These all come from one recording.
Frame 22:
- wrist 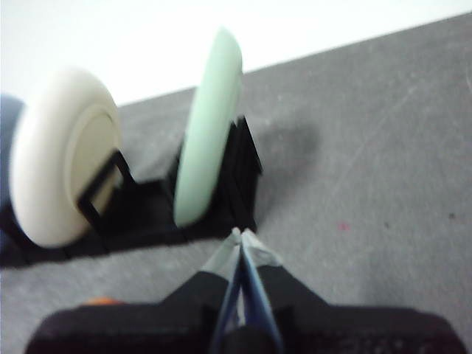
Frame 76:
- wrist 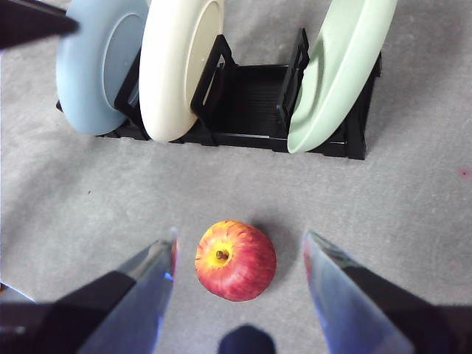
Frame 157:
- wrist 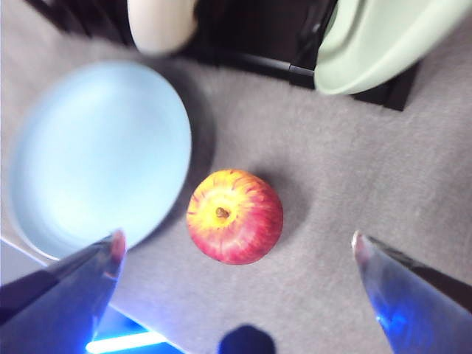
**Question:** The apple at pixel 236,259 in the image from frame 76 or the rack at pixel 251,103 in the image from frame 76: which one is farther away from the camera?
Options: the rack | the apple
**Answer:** the rack

